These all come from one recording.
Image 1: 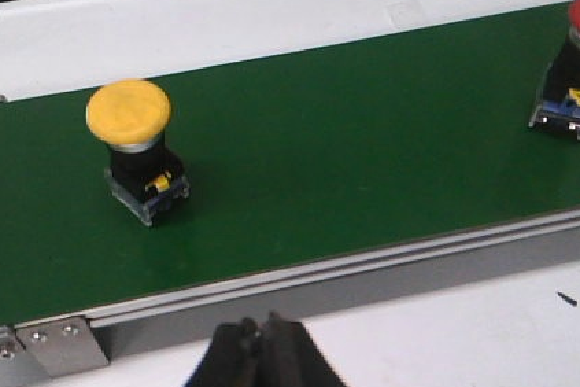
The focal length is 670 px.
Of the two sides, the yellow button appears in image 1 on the left.
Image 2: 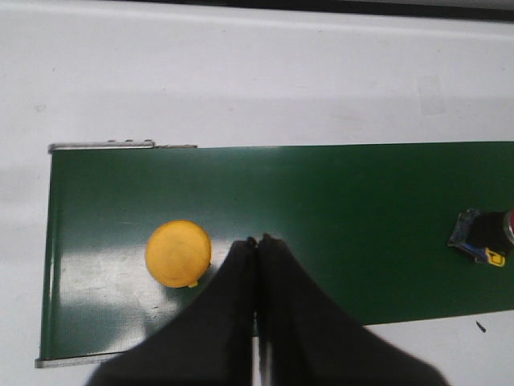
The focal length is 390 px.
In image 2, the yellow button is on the left.
